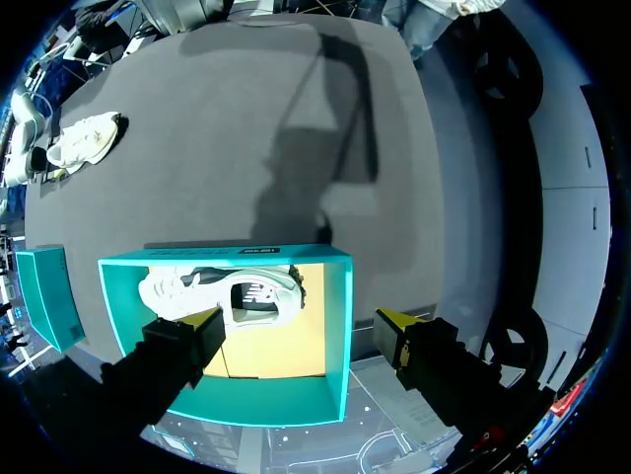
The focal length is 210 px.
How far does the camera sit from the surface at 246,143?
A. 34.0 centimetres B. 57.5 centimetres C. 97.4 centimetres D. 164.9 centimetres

A

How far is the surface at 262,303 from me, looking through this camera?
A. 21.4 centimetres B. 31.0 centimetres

B

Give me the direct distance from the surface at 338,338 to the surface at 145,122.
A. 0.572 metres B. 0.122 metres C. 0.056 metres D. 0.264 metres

A

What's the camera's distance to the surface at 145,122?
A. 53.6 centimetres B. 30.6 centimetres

B

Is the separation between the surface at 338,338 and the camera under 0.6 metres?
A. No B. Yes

B

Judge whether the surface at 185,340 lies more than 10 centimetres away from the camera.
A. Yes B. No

B

